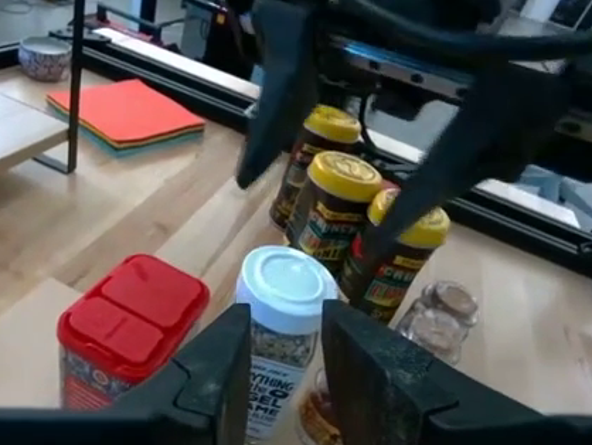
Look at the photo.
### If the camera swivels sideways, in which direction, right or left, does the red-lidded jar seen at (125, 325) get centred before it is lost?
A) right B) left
B

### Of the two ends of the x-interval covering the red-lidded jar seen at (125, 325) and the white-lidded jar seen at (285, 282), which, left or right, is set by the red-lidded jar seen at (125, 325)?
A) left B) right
A

